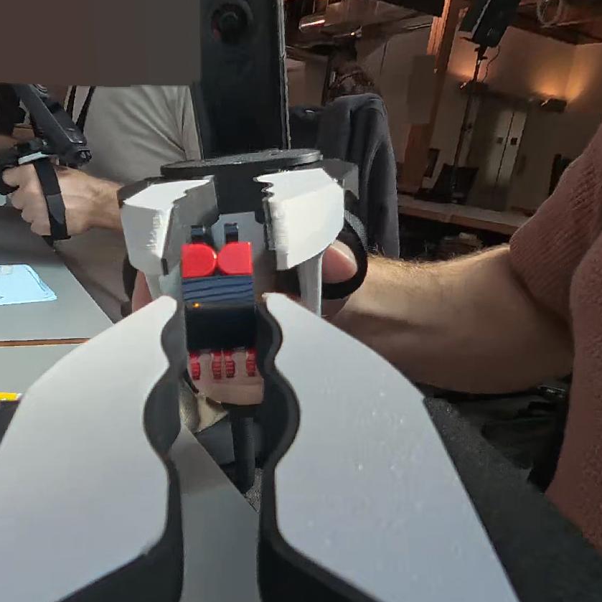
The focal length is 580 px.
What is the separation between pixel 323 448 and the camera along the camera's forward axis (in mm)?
84

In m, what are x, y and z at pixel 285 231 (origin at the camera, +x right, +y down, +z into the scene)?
(-0.006, -0.019, 0.162)

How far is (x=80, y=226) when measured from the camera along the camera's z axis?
715 mm

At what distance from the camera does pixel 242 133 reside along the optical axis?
28.5 centimetres

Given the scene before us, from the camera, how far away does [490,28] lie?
4868mm

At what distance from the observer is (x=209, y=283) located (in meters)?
0.13

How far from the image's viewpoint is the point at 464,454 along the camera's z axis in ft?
0.28

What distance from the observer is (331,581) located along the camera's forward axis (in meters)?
0.07

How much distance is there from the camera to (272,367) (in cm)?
10.1

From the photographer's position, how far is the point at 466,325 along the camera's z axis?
39.3cm
